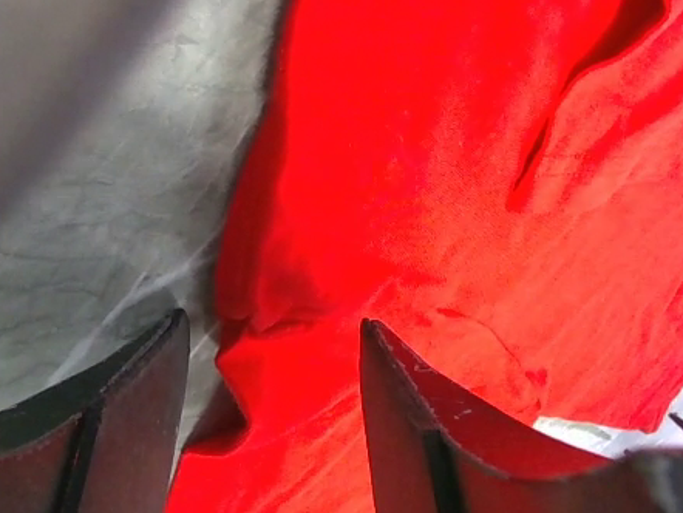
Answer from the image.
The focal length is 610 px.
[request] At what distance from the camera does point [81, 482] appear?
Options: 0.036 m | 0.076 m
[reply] 0.076 m
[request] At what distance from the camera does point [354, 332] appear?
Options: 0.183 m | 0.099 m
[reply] 0.183 m
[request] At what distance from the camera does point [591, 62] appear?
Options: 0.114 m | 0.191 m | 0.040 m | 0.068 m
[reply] 0.191 m
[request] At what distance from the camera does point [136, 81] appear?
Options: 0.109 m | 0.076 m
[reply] 0.109 m
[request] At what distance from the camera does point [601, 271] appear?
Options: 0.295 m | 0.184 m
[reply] 0.295 m
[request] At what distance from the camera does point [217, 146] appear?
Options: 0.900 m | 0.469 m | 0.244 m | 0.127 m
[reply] 0.127 m
